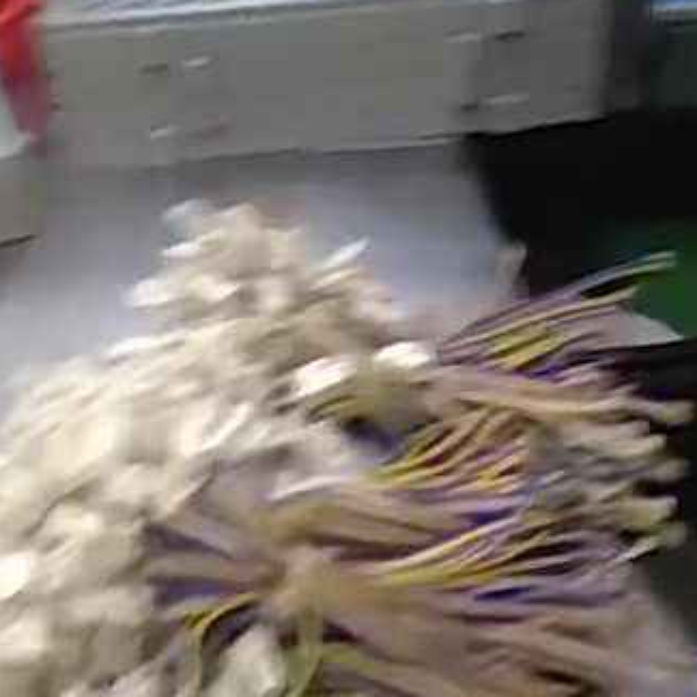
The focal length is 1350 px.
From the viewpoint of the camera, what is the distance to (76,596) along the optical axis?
0.446 m

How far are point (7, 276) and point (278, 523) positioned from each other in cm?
42.3

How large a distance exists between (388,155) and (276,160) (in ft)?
0.272

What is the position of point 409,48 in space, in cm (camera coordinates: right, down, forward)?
(4.4, -21.3, 94.1)

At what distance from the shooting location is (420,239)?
93.7 cm

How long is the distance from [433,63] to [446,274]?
154 mm

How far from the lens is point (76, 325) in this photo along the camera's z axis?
0.945 meters

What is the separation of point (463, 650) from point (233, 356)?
0.506ft

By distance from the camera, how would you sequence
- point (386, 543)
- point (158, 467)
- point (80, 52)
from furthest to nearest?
1. point (80, 52)
2. point (386, 543)
3. point (158, 467)

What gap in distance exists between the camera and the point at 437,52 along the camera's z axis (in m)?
0.946

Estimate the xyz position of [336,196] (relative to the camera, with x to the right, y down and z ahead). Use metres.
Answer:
(-0.009, -0.110, 0.973)

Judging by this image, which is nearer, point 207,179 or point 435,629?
point 435,629

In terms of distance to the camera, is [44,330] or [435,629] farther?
[44,330]

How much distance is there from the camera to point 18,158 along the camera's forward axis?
0.849 metres

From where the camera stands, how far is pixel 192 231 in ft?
2.367

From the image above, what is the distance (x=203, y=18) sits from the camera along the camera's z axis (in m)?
0.922

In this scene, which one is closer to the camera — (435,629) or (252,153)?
(435,629)

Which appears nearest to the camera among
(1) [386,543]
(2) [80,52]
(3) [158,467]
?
(3) [158,467]

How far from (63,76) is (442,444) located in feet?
1.521

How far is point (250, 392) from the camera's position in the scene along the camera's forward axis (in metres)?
0.567

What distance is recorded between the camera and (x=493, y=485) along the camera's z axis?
1.856ft

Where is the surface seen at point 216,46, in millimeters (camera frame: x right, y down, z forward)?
(-93, -211, 924)

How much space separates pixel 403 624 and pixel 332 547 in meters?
0.041
